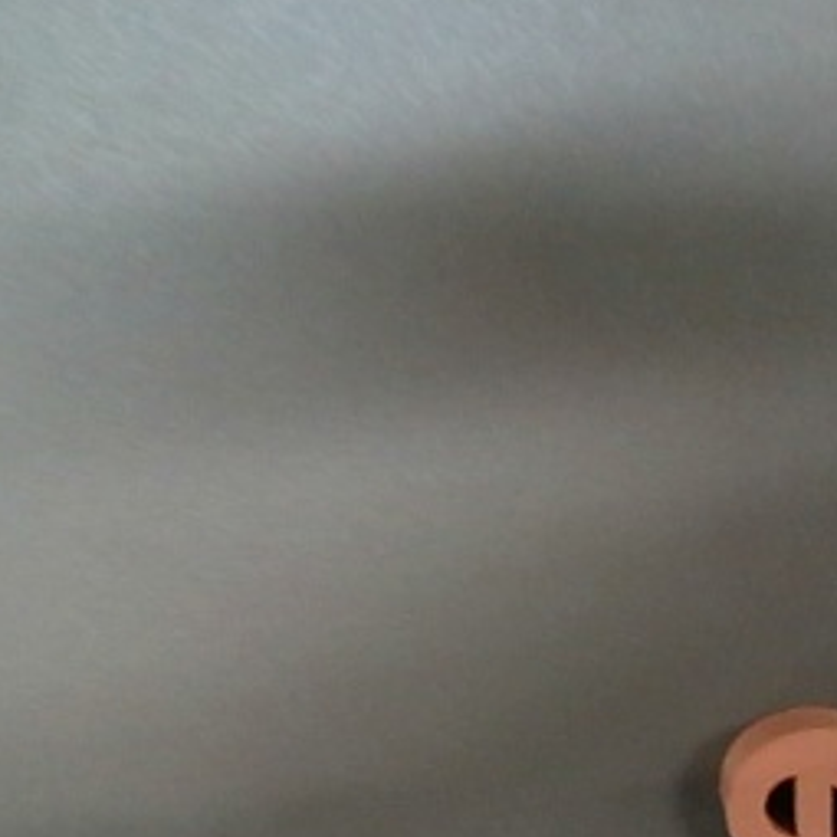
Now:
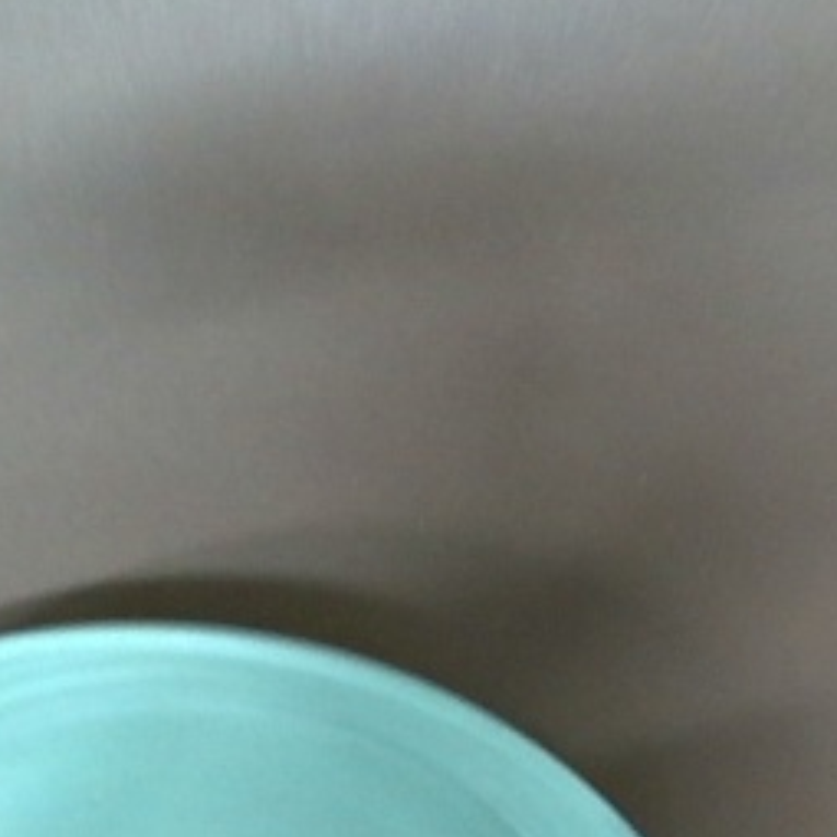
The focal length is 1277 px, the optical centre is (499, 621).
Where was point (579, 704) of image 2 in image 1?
out of view
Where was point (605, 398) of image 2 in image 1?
out of view
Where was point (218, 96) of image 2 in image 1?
out of view
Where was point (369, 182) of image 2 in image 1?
out of view
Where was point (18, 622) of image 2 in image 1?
out of view
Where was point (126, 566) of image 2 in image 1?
out of view
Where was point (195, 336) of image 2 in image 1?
out of view
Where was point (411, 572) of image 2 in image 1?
out of view
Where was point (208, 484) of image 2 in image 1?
out of view
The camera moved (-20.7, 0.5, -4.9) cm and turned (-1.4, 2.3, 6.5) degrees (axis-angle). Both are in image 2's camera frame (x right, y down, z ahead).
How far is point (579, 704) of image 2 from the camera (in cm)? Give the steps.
Match in image 1: out of view, so can't triangulate
Depth ≈ 22.6 cm
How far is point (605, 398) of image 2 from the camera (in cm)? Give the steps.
Match in image 1: out of view, so can't triangulate
Depth ≈ 20.4 cm
